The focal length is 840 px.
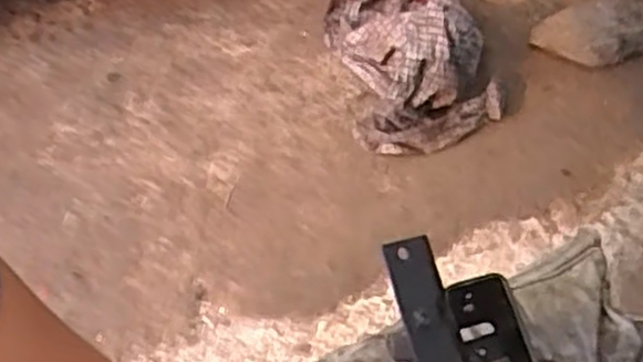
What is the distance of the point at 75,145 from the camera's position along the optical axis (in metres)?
1.56

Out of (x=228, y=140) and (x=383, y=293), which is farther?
(x=228, y=140)

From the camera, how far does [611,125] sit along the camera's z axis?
5.036 ft

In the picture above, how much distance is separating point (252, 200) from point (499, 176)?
17.80 inches

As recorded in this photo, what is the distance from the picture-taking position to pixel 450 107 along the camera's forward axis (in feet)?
5.04

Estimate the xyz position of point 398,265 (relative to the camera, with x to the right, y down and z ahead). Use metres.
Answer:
(0.052, 0.056, 0.561)

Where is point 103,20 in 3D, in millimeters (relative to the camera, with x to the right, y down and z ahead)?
(-444, -329, 1736)

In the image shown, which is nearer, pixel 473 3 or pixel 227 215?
pixel 227 215

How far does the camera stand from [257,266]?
4.683 feet

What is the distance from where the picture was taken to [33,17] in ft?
5.79

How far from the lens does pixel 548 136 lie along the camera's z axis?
1.55 meters

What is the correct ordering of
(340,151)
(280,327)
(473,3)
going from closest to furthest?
(280,327) < (340,151) < (473,3)

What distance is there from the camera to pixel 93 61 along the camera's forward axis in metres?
1.66

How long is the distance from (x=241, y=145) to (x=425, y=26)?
40.2 cm

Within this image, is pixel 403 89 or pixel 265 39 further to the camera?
pixel 265 39

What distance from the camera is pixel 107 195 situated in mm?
1494

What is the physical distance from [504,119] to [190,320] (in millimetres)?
678

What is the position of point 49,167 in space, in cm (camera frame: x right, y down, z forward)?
(-47.7, -2.4, 150.4)

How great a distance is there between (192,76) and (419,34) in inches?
18.69

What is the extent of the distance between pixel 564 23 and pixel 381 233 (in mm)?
560

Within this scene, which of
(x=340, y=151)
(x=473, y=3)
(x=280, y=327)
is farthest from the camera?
(x=473, y=3)

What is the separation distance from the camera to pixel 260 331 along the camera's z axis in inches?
54.18

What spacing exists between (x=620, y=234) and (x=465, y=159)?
1.003 feet
